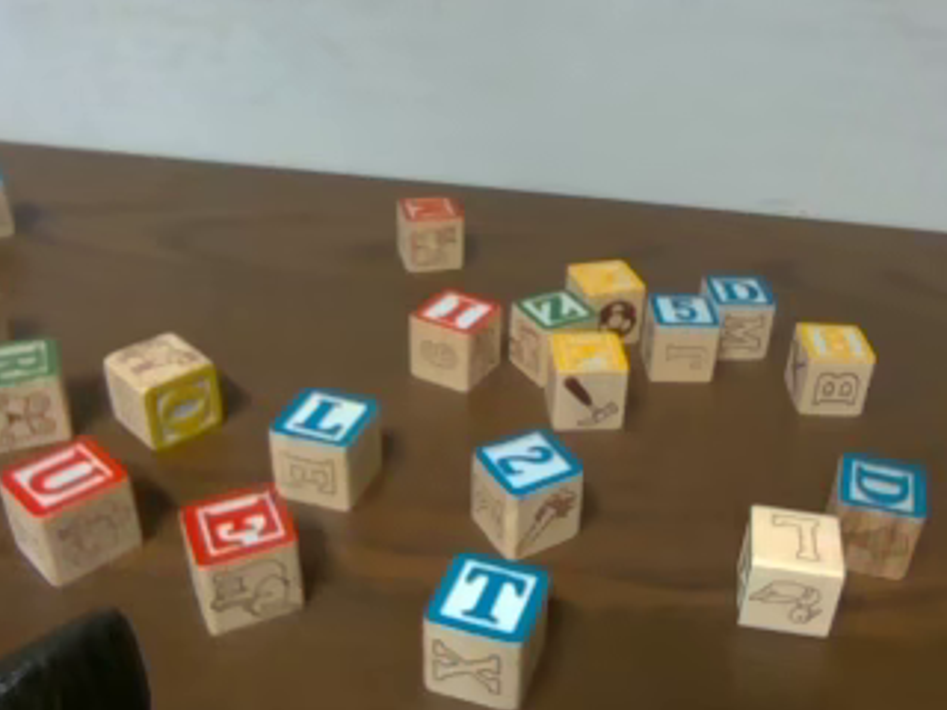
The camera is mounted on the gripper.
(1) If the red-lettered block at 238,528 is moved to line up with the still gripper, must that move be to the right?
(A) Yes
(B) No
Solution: (A)
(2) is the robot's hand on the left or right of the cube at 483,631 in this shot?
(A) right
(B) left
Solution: (A)
